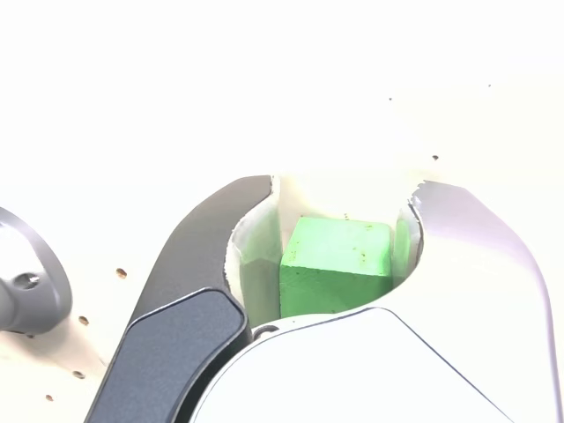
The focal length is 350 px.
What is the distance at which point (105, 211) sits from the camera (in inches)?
7.84

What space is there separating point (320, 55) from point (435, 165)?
64 millimetres

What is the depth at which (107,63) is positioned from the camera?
0.16 metres

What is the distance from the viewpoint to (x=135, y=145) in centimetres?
17.5

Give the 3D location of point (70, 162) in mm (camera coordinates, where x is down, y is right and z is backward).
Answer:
(-28, -118, -191)

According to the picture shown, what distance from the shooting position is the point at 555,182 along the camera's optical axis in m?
0.13

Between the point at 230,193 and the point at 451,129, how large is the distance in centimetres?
9.0

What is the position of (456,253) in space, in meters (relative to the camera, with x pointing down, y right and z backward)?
(0.009, 0.038, -0.074)

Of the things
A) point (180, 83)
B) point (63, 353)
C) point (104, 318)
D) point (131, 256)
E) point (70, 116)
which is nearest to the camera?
point (180, 83)

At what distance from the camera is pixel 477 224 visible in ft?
0.27

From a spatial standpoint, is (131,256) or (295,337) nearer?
(295,337)

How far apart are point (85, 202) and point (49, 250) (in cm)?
5.5

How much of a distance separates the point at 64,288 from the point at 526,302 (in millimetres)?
261

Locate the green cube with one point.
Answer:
[337, 264]

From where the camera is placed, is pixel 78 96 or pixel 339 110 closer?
pixel 339 110

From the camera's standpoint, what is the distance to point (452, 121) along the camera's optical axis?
0.428 ft

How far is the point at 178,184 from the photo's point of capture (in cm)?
17.8

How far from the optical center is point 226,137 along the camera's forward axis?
6.28 inches
